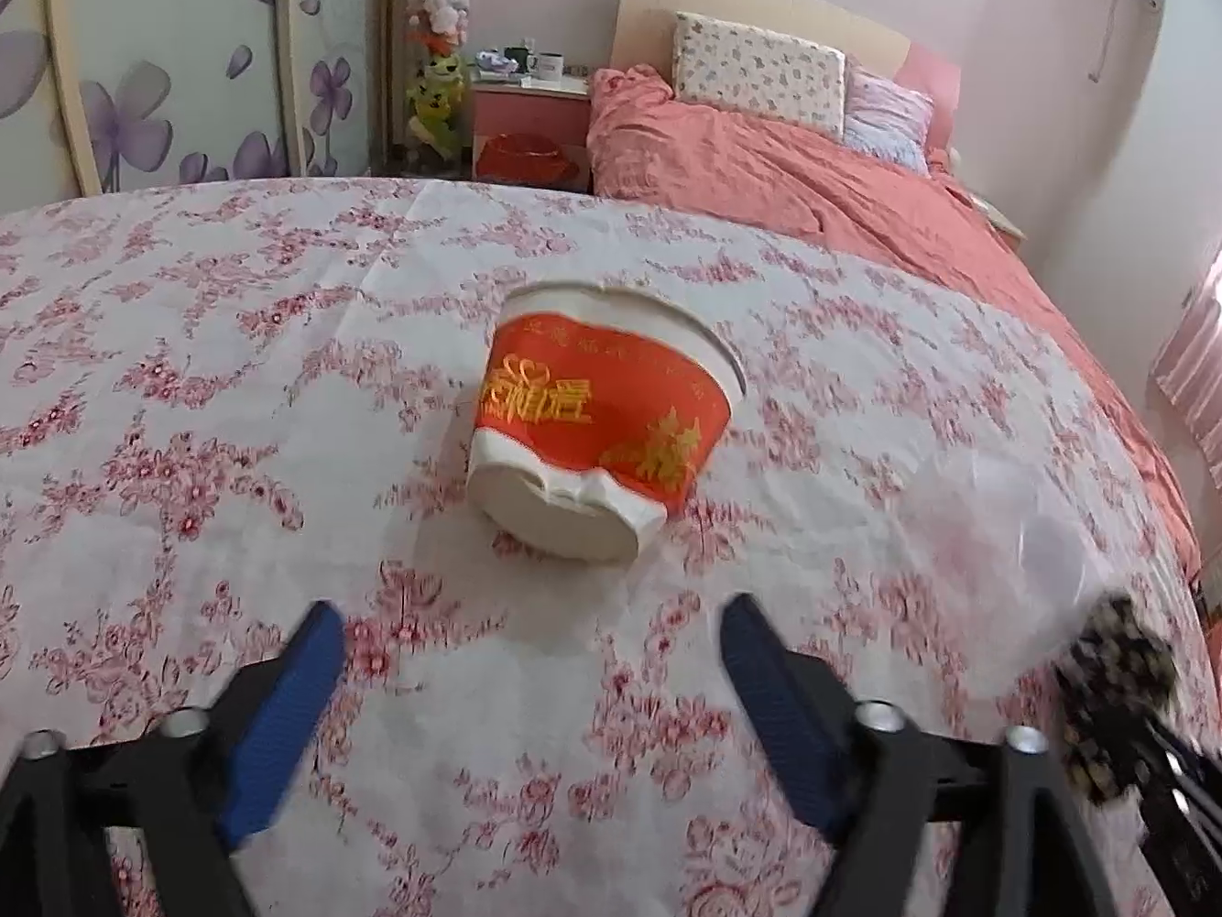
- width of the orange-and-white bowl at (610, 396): 71 mm
